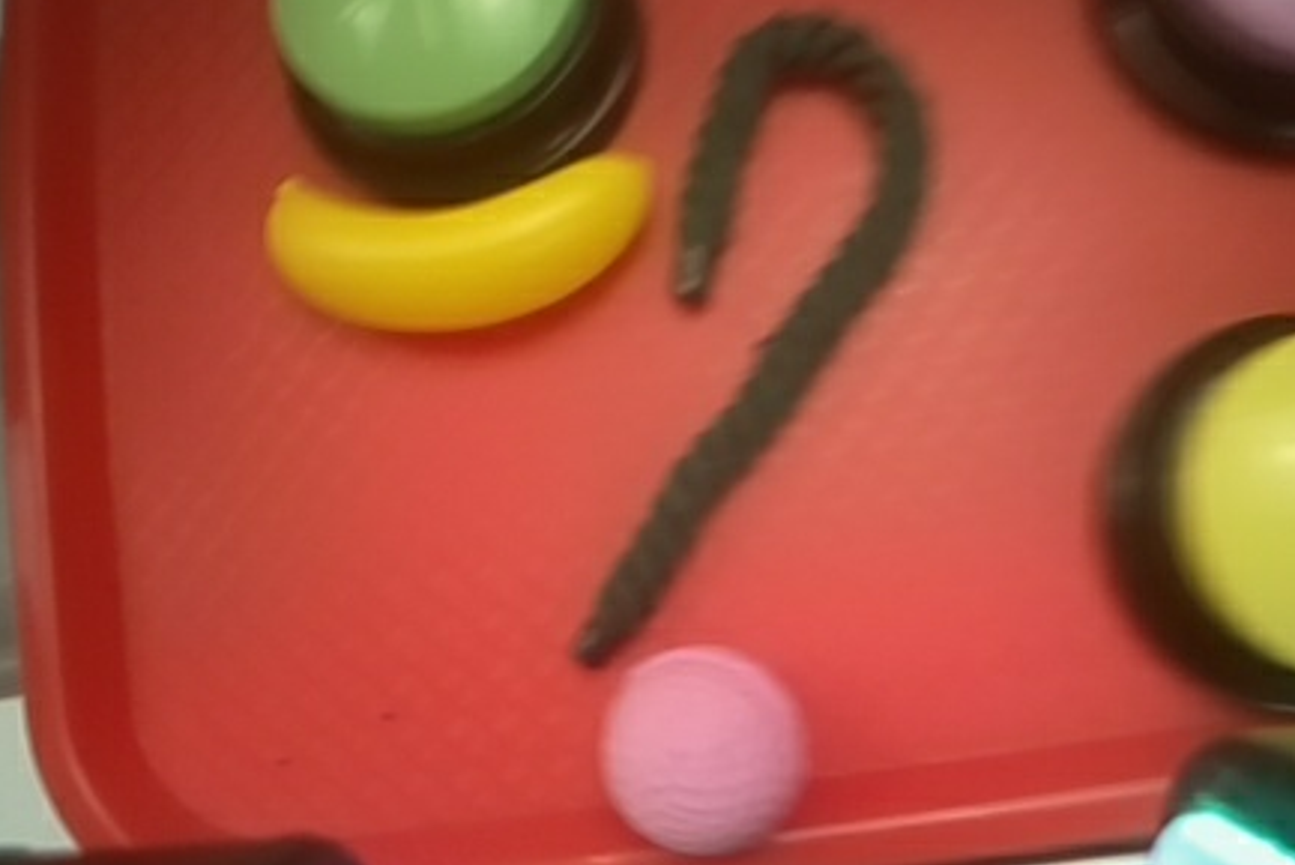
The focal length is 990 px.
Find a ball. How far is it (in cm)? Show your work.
Position in the image: (704, 749)
Endpoints: (705, 648), (705, 857)
Size in the image = 857 - 648 = 209 px
Physical size ≈ 4.1 cm
Distance = focal length × physical size / size in the image = 990 × 4.1 / 209 = 19.4 cm
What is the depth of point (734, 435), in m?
0.223
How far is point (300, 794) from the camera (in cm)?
22.4
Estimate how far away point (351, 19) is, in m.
0.207
